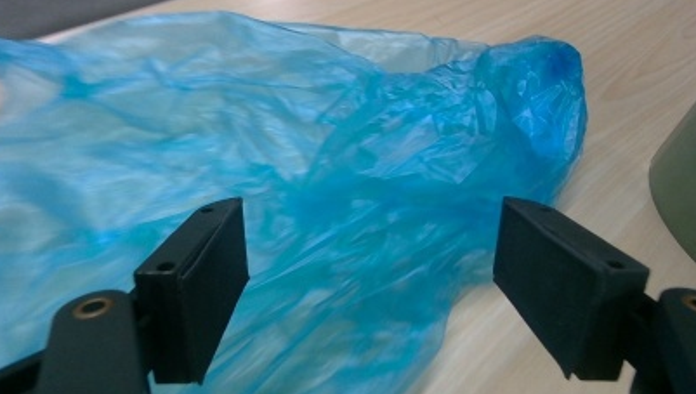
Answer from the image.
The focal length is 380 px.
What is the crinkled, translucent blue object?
A plastic bag
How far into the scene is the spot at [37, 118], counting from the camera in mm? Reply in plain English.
That's 240 mm.
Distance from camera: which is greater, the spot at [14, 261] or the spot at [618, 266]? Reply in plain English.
the spot at [14, 261]
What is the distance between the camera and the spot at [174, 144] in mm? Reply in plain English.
About 232 mm.
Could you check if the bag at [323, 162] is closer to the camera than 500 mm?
yes
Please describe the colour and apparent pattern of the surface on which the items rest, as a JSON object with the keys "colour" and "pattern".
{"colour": "light beige", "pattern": "wood grain"}
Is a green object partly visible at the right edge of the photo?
Yes, a dull green object is partly visible at the right edge.
